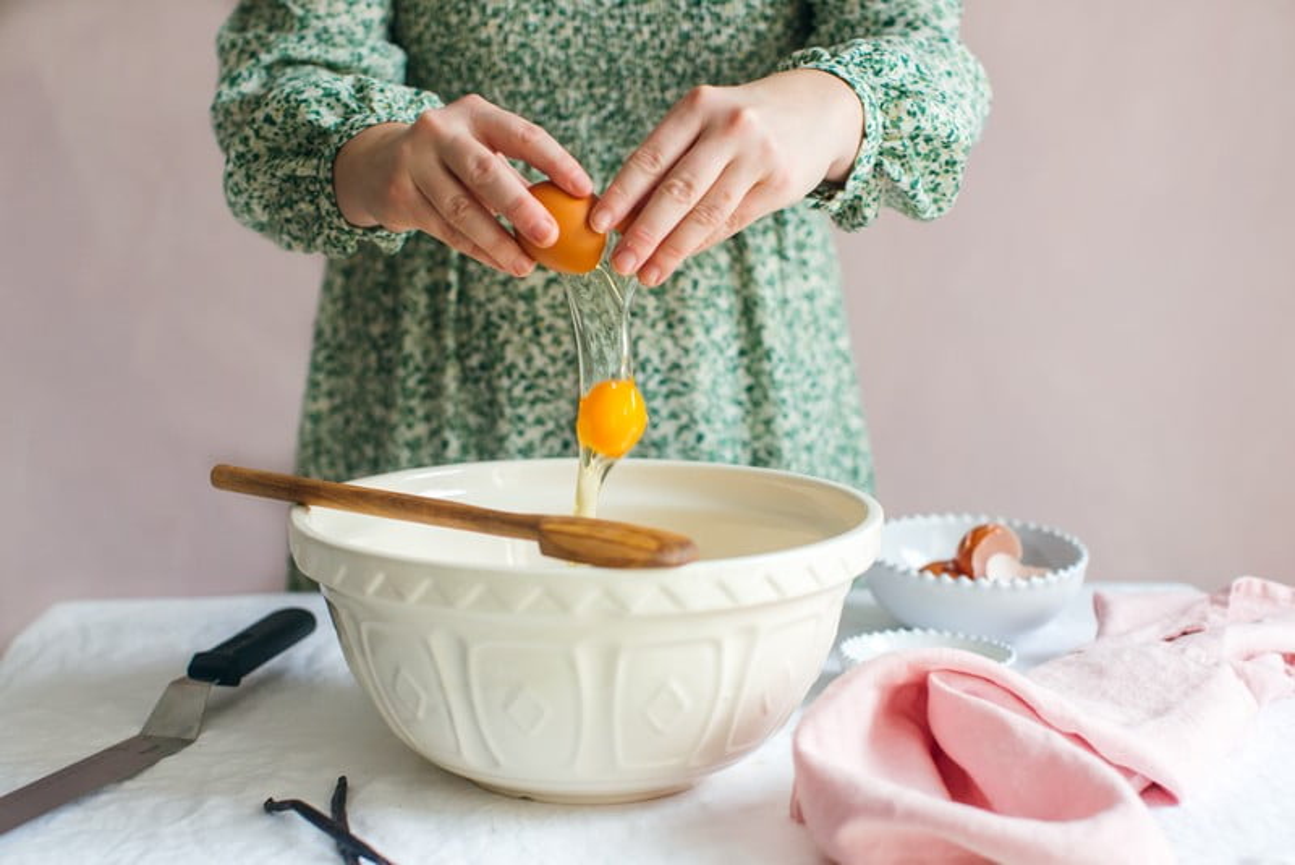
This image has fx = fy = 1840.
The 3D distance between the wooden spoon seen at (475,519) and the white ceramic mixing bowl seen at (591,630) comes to 4.0 in.
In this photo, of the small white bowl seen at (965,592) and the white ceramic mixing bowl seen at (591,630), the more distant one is the small white bowl.
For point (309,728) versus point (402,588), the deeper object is point (309,728).
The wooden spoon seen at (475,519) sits 36.4 in from the camera.
